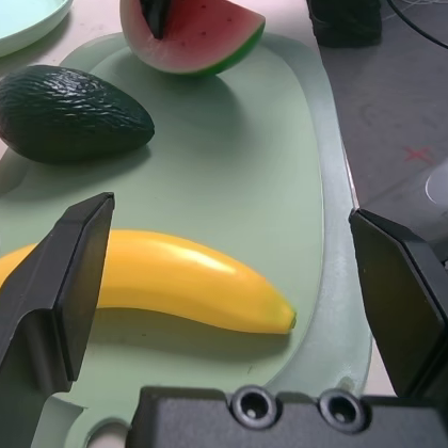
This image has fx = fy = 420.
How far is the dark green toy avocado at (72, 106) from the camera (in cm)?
23.3
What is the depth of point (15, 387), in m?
0.073
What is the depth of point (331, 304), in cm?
18.6
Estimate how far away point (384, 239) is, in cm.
10.4
